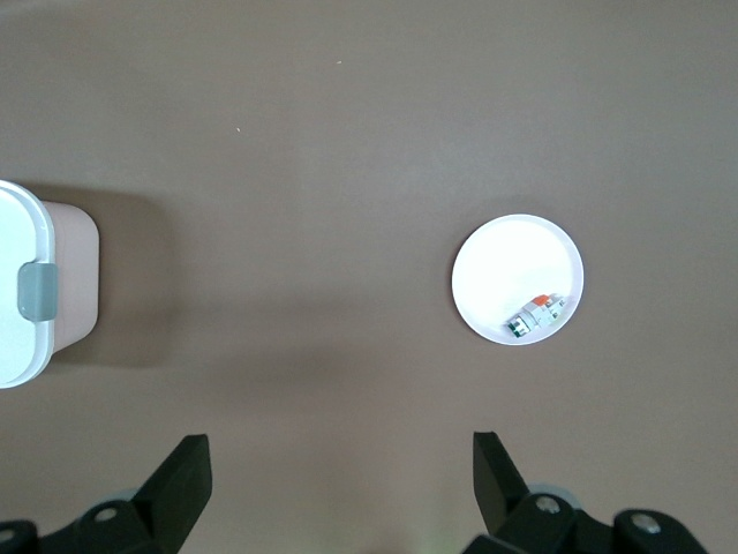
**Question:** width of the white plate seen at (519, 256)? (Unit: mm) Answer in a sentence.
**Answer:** It's about 184 mm across.

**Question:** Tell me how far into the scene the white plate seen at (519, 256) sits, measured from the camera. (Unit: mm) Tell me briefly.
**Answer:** Estimated at 634 mm.

